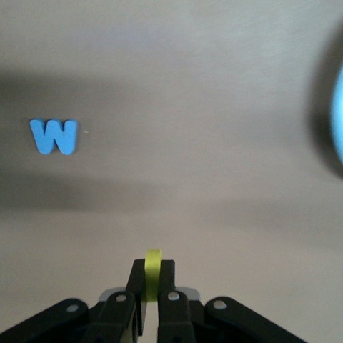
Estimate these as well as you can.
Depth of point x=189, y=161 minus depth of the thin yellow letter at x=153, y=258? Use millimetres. Around 113 mm deeper.
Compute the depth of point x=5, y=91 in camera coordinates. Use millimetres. Roughly 231 mm.
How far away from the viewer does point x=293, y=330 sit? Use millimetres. That's 372 mm.
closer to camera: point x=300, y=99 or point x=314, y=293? It's point x=300, y=99.
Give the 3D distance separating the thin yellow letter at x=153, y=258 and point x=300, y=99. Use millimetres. Roughly 197 mm in a straight line.
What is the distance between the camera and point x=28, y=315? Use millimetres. Approximately 326 mm.
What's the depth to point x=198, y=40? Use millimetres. Around 227 mm.
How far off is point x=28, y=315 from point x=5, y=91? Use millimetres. The distance is about 259 mm.
